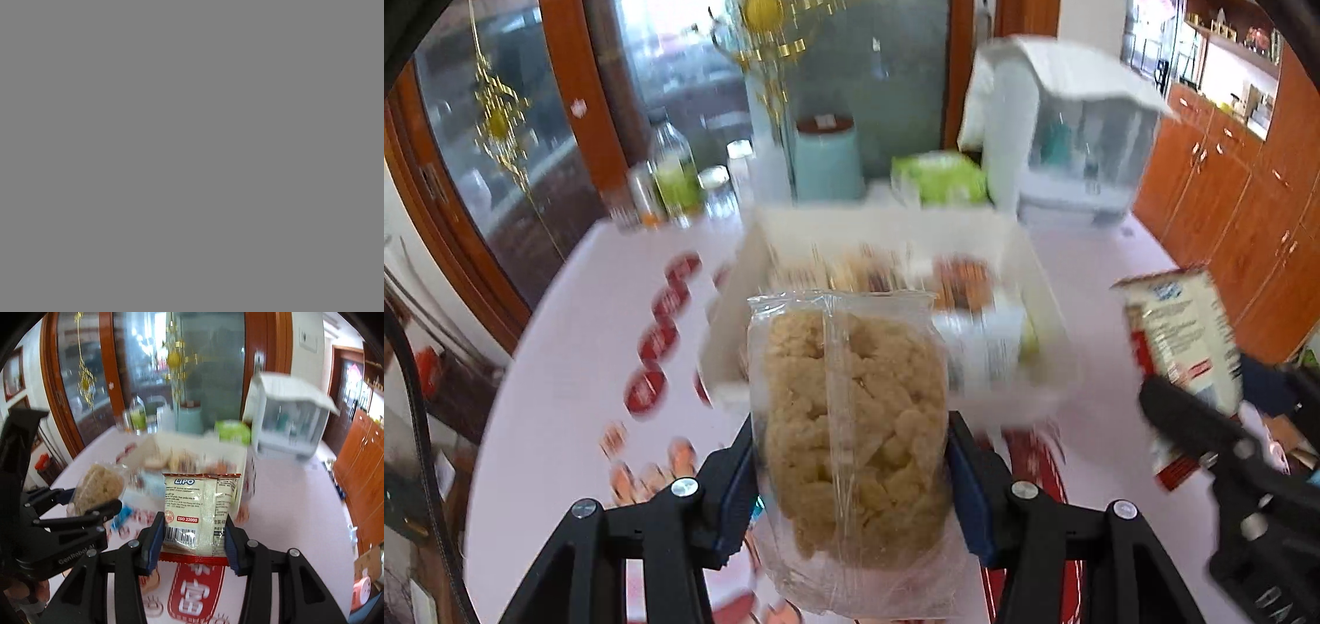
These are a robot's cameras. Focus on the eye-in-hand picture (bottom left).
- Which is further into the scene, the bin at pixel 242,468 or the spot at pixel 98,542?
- the bin at pixel 242,468
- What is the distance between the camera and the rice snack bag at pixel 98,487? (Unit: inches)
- 5.5 inches
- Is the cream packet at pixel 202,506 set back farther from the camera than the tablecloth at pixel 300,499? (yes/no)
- no
